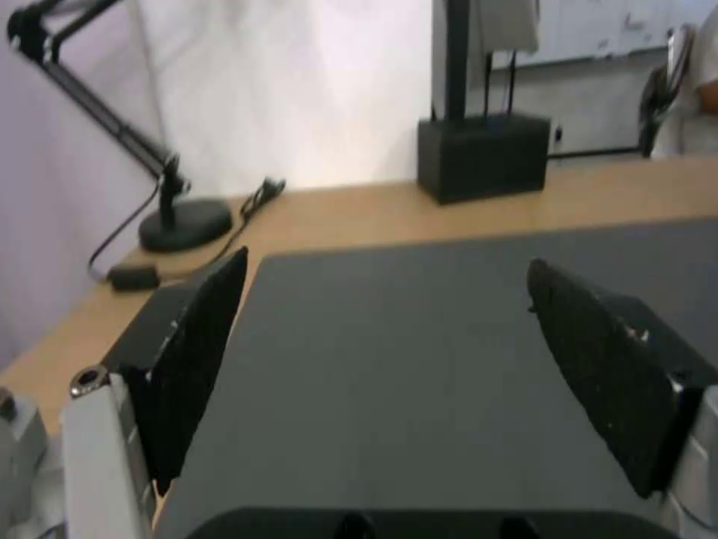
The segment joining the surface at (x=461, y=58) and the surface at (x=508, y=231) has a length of 43.0 centimeters.
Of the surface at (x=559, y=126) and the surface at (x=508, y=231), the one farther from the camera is the surface at (x=559, y=126).
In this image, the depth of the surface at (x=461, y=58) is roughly 81.9 centimeters.
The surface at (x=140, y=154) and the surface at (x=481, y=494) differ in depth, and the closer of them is the surface at (x=481, y=494).
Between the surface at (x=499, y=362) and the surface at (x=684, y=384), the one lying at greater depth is the surface at (x=499, y=362).
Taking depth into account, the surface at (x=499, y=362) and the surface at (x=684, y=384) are 25.3 centimeters apart.
